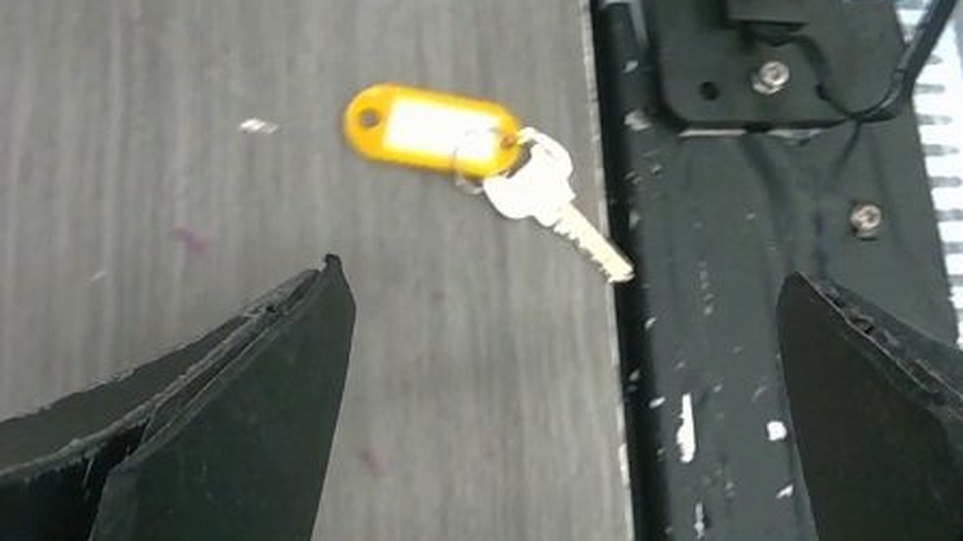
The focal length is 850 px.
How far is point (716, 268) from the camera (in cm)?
25.3
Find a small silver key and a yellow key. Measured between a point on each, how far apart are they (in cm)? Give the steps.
Small silver key: pixel (535, 190), depth ≈ 24.1 cm
Yellow key: pixel (406, 126), depth ≈ 23.3 cm
Offset across the image ≈ 3.9 cm
Depth offset = 24.1 − 23.3 = 0.8 cm
Total distance = √(offset across the image² + depth offset²) = √(3.9² + 0.8²) = 4.0 cm
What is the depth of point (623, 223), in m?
0.25
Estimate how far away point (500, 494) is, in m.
0.22
